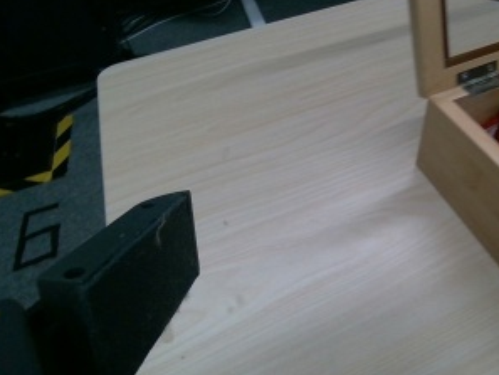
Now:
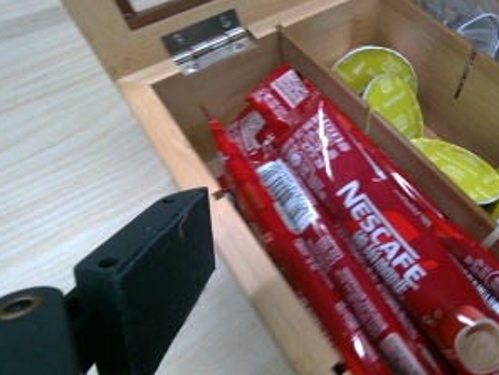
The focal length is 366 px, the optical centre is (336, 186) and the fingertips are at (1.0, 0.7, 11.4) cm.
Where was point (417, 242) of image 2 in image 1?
out of view
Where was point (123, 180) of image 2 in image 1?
[383, 163]
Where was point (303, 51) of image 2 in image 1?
out of view
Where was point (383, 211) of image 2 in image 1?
out of view
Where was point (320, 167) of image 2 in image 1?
out of view
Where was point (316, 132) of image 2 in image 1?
out of view
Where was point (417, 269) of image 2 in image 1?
out of view
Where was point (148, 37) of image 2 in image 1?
[451, 73]
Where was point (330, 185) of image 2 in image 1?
out of view
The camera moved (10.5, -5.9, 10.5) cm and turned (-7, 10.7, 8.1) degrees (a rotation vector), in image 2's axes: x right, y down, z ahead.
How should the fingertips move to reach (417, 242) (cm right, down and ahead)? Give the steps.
In image 1: out of view, so can't triangulate
Depth ~ 11.8 cm
Right of the camera = (x - centre x) * depth / focal length = (417 - 336) * 11.8 / 366 = 2.6 cm
Down from the camera = (y - centre y) * depth / focal length = (242 - 186) * 11.8 / 366 = 1.8 cm
Offset = (right, down, depth) - fingertips = (2.6, 1.8, 11.8) - (1.0, 0.7, 11.4) = (1.6, 1.1, 0.4) cm
Between the fingers? maybe
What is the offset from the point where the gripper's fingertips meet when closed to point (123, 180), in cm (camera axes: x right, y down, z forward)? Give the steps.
In image 1: (383, 163)
Lens distortion: small
Corrected for the turn = (383, 163) rotated by (7, -10.7, -8.1) degrees = (308, 116)
Shift in x = 308 - 123 = 185 px
Pixels from centre = 308 - 336 = -28 px
Depth = (focal length * move right - pixels from centre * move ahead) / shift = (366 * 10.5 - (-28) * 10.5) / 185 = (3843 - (-294)) / 185 = 4137 / 185 = 22.4 cm
Right of the camera = (x - centre x) * depth / focal length = (123 - 336) * 22.4 / 366 = -13.0 cm
Down from the camera = (y - centre y) * depth / focal length = (180 - 186) * 22.4 / 366 = -0.4 cm
Offset = (right, down, depth) - fingertips = (-13.0, -0.4, 22.4) - (1.0, 0.7, 11.4) = (-14.0, -1.1, 11.0) cm
Between the fingers? no
